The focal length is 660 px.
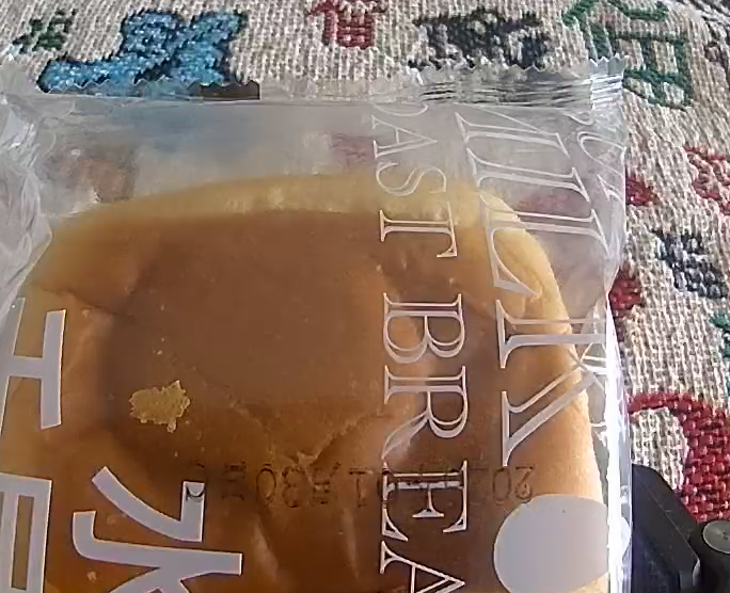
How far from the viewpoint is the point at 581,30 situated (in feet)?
0.616

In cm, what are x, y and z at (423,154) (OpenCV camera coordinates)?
(0.9, -2.2, 10.0)

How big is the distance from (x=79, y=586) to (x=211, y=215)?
0.051m

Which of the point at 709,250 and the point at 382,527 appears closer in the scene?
the point at 382,527

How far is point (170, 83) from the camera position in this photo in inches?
6.26

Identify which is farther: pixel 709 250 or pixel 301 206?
pixel 709 250

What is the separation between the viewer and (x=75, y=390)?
0.074 metres

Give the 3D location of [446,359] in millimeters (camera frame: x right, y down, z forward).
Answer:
(10, 8, 82)

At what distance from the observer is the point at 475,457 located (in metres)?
0.077

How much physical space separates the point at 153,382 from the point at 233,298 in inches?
0.58

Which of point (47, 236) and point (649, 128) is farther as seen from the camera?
point (649, 128)

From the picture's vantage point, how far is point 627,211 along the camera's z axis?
152 mm

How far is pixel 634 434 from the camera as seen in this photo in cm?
12.4

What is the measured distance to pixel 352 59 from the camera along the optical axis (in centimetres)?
17.0

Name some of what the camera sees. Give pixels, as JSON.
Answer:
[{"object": "clear-wrapped milk toast bread", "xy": [292, 418]}]

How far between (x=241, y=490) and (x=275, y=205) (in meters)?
0.039

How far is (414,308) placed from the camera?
0.275ft
